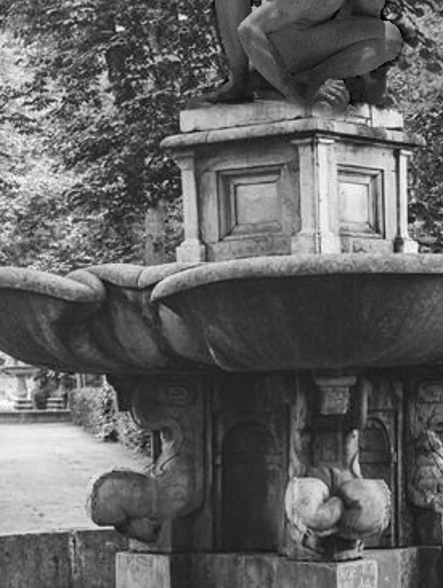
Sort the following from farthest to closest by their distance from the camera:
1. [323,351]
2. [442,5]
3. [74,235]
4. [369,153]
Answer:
[74,235], [442,5], [369,153], [323,351]

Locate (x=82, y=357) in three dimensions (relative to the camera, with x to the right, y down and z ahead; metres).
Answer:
(-0.54, 0.25, 6.43)

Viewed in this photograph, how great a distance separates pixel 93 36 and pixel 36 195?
18678 millimetres

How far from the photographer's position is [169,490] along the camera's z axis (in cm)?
686

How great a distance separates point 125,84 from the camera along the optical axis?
20647 millimetres

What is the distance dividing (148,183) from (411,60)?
4038mm

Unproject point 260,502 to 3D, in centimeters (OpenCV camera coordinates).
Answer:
(17, 87, 687)

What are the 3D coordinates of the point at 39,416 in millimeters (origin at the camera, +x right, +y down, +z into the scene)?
(-6056, 4093, 54858)

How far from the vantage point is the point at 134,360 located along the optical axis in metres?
6.48

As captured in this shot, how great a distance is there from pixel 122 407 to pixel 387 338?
5.42ft

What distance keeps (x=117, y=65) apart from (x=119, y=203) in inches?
69.6

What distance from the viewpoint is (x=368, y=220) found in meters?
6.85

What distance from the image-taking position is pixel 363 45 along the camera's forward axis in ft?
22.4

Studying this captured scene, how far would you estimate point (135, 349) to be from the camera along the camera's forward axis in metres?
6.42

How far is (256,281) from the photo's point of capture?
548cm

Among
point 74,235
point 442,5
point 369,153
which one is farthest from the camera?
point 74,235

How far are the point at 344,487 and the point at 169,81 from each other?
1433 centimetres

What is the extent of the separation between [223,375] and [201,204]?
72 centimetres

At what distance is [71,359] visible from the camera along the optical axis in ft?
21.1

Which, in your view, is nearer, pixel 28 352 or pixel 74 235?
pixel 28 352

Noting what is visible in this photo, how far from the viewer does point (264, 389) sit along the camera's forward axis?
6766 mm

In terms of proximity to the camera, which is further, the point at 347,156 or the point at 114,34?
the point at 114,34
